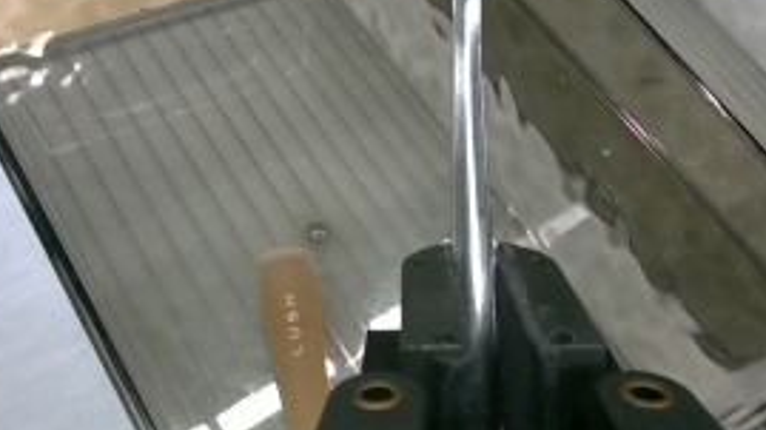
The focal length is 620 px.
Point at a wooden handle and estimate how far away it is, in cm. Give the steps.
Location: (291, 326)
Opposite edges: (271, 355), (327, 345)
Apparent size = √((327 − 271)² + (355 − 345)²) = 57 px
Physical size ≈ 1.8 cm
Distance = focal length × physical size / apparent size = 620 × 1.8 / 57 = 19.6 cm
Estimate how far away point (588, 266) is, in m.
0.226
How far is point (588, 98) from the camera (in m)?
0.192
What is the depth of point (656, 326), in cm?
20.9
